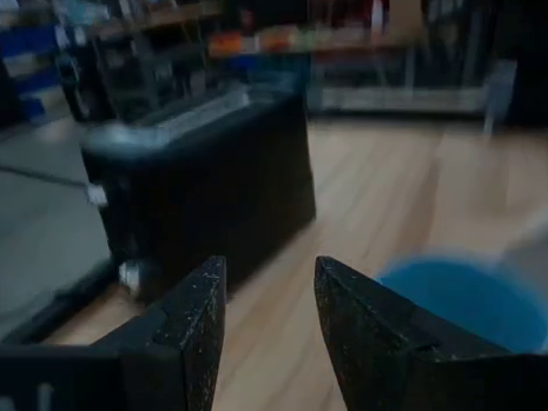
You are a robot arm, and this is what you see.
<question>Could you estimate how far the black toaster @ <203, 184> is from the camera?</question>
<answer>About 30.7 cm.</answer>
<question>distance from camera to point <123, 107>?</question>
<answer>I'd estimate 383.3 cm.</answer>
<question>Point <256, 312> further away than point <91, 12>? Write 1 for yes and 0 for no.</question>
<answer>0</answer>
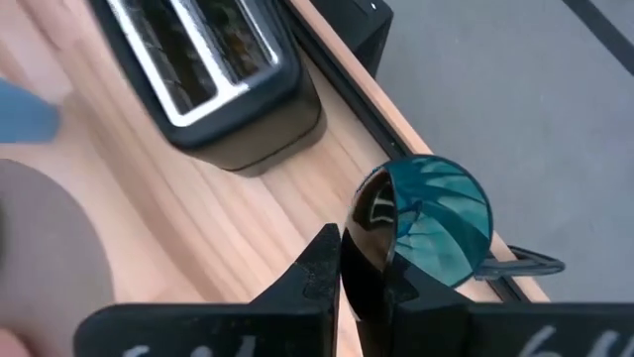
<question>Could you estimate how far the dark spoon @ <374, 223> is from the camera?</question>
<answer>About 8.1 cm.</answer>
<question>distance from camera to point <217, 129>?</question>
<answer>I'd estimate 22.3 cm.</answer>
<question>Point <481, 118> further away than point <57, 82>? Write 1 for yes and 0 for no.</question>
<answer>1</answer>
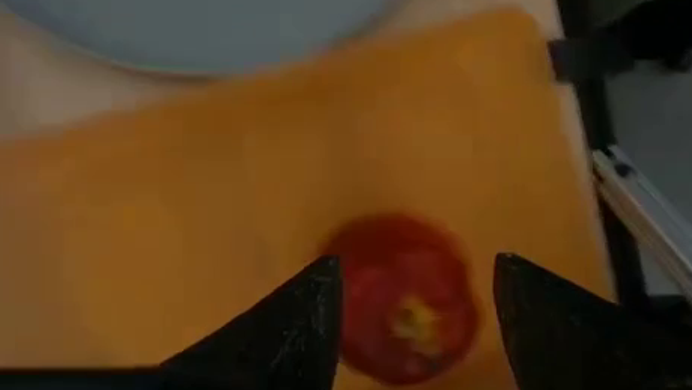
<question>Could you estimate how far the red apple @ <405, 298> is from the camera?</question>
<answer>About 20.6 cm.</answer>
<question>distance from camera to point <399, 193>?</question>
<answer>I'd estimate 28.1 cm.</answer>
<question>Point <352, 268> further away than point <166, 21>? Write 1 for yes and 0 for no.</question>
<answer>0</answer>
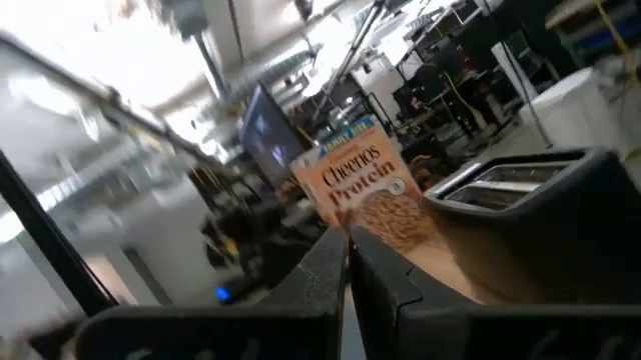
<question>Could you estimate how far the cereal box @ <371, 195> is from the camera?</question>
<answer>About 74.0 cm.</answer>
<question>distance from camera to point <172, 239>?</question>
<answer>I'd estimate 536.2 cm.</answer>
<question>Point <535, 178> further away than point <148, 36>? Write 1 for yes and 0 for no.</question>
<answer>0</answer>
